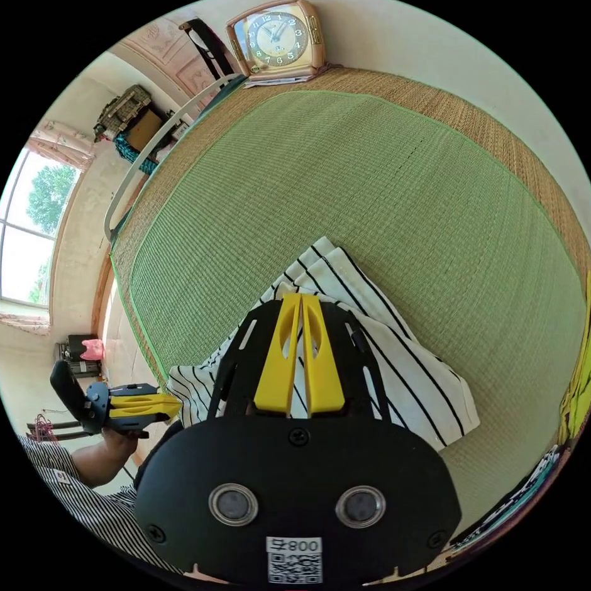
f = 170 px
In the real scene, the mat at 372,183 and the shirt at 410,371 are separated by 9 in, point to point.
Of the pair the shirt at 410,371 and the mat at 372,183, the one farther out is the mat.
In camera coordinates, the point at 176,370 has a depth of 8 in.
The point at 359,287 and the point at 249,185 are 9 in apart.
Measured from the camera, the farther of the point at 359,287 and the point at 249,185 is the point at 249,185.
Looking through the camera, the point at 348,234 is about 8 in away.
